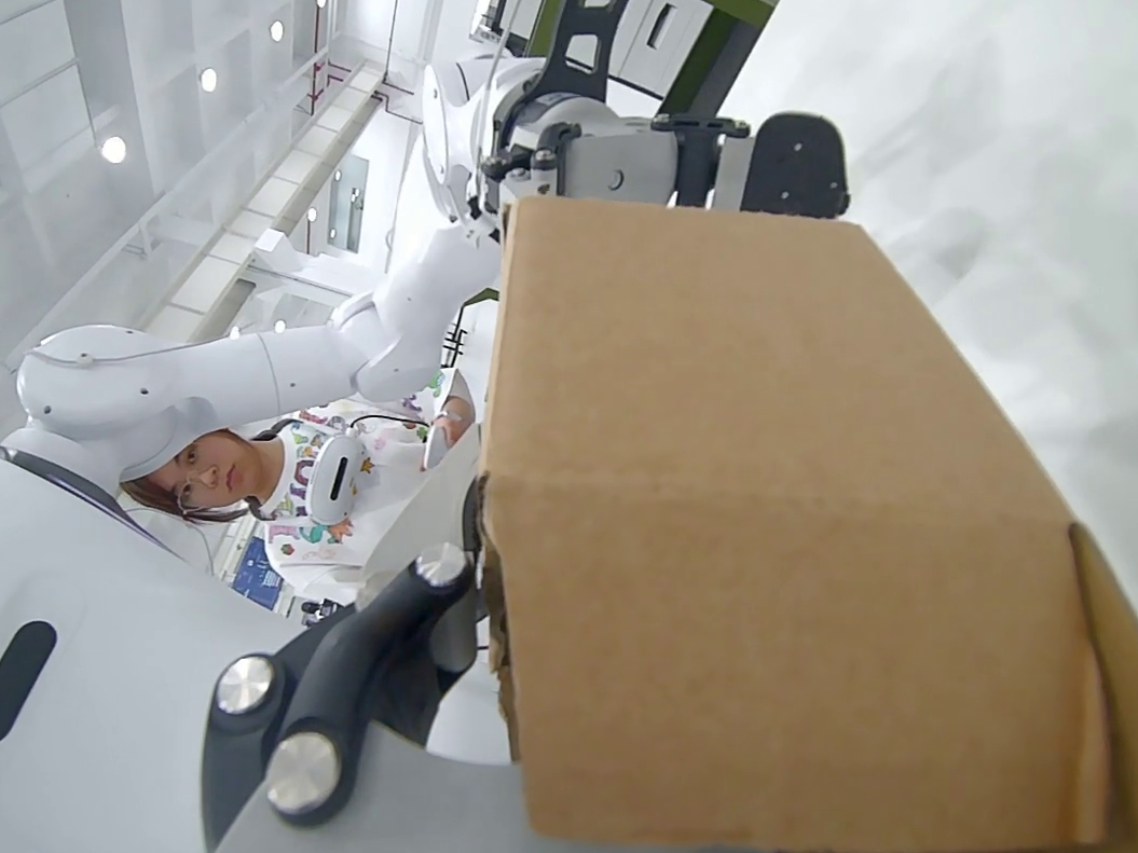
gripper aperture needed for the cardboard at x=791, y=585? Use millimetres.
75 mm

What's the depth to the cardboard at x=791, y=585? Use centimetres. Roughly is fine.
6 cm

